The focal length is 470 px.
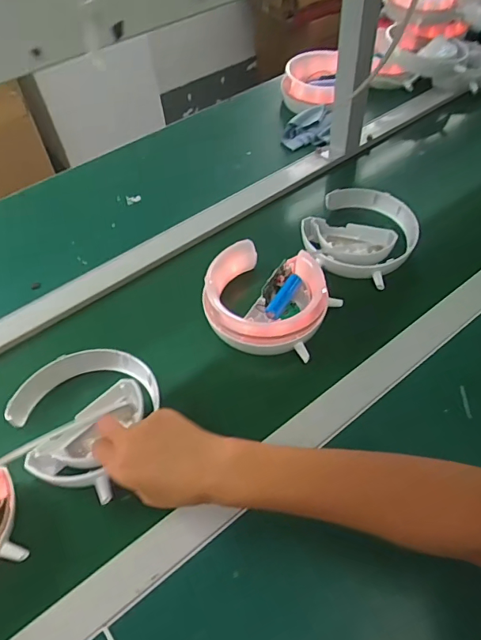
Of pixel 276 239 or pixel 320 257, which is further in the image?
pixel 276 239

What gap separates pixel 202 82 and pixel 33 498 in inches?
99.43

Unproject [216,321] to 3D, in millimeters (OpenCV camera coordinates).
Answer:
(-29, 1, 572)

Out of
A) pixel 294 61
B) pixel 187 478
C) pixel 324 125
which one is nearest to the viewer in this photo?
pixel 187 478

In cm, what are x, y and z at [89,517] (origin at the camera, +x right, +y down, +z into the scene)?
(-15.0, 19.7, 47.1)

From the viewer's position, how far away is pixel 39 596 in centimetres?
44.4

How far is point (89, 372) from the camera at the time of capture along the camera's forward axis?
1.795 feet

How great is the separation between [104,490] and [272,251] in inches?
15.83

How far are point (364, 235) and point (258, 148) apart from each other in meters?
0.298

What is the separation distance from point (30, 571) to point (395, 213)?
2.098ft

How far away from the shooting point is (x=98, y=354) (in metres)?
0.546

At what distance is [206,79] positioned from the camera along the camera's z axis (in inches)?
100.36

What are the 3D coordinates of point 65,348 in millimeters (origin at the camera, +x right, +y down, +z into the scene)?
(-232, 38, 625)

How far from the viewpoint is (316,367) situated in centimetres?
62.5

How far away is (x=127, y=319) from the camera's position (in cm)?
64.3

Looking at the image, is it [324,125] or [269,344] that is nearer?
[269,344]

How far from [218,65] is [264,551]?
8.588 feet

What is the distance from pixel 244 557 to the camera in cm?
41.5

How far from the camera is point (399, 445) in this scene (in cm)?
79.4

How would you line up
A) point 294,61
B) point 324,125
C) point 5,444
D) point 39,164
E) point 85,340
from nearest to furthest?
point 5,444 → point 85,340 → point 324,125 → point 294,61 → point 39,164

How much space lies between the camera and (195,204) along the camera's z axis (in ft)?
2.449

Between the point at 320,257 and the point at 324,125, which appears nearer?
the point at 320,257

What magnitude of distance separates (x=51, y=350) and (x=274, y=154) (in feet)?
1.647
